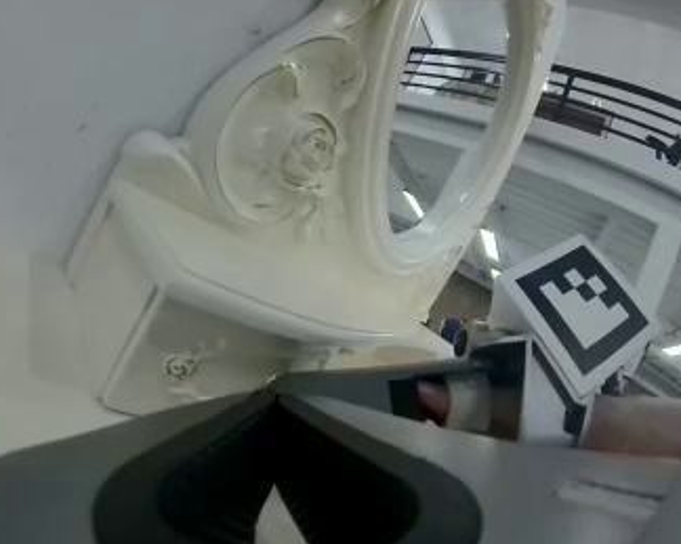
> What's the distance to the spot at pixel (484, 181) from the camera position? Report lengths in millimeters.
664 millimeters.
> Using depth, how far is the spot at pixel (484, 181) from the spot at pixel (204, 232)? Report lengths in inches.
24.7 inches.
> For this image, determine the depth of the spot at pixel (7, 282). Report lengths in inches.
5.4 inches.
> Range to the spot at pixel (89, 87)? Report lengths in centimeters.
14.8 centimeters.
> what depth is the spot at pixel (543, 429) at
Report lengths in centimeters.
11.7 centimeters.
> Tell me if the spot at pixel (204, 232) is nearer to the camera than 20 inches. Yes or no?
Yes.
